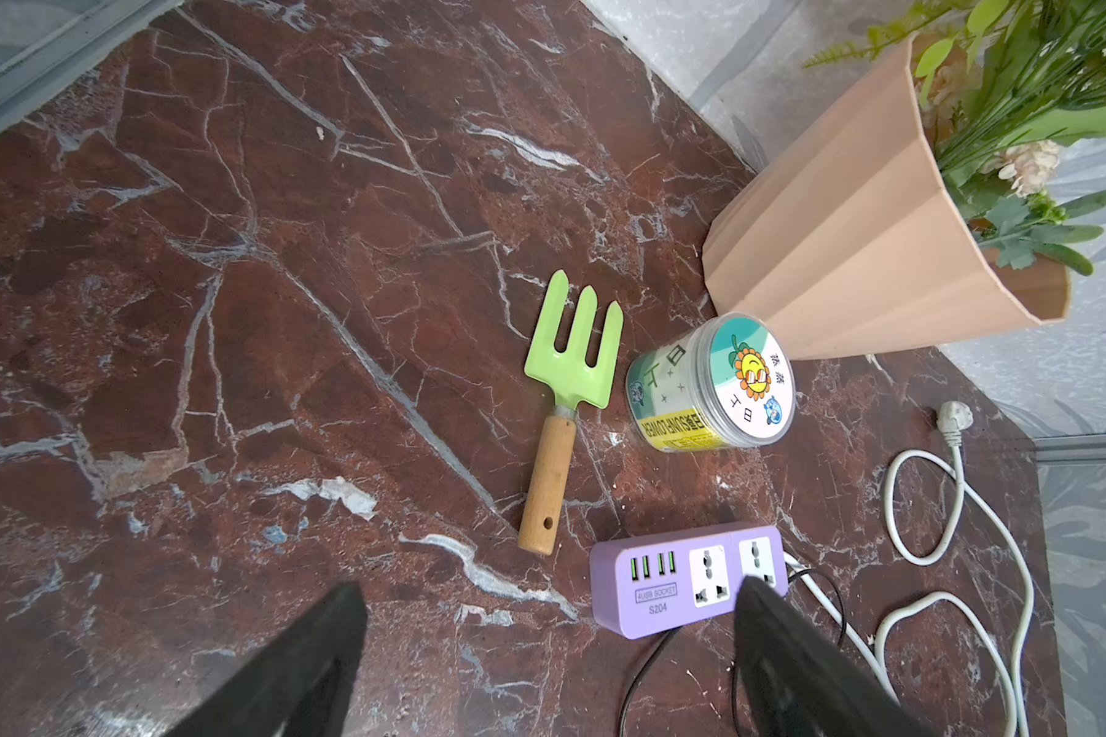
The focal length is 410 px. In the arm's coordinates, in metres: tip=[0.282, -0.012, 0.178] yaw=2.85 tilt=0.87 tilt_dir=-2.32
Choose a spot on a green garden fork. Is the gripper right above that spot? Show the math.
Green garden fork: at (582, 382)
Spot straight below the gripper: (411, 538)
Error right in the image ≈ 0.112 m
Error up in the image ≈ 0.097 m
Image right, in the arm's axes = (cos(yaw), sin(yaw)) = (cos(2.85), sin(2.85)) = (-0.958, 0.287)
Image up, in the arm's axes = (-sin(yaw), cos(yaw)) = (-0.287, -0.958)
Move = error right * image right + error up * image up = 0.112 * (-0.958, 0.287) + 0.097 * (-0.287, -0.958) = (-0.135, -0.061) m
Goal = tip + move = (0.282, -0.012) + (-0.135, -0.061) = (0.147, -0.073) m
Length of the move = sqrt((-0.135)^2 + (-0.061)^2) = 0.148 m
Lined up (within 0.02 m)? 0.148 >= 0.02, so no
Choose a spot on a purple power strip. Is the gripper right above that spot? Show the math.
Purple power strip: at (643, 600)
Spot straight below the gripper: (411, 538)
Error right in the image ≈ 0.140 m
Error up in the image ≈ -0.037 m
Image right, in the arm's axes = (cos(yaw), sin(yaw)) = (cos(2.85), sin(2.85)) = (-0.958, 0.287)
Image up, in the arm's axes = (-sin(yaw), cos(yaw)) = (-0.287, -0.958)
Move = error right * image right + error up * image up = 0.140 * (-0.958, 0.287) + (-0.037) * (-0.287, -0.958) = (-0.124, 0.076) m
Goal = tip + move = (0.282, -0.012) + (-0.124, 0.076) = (0.158, 0.064) m
Length of the move = sqrt((-0.124)^2 + 0.076^2) = 0.145 m
Lined up (within 0.02 m)? 0.145 >= 0.02, so no
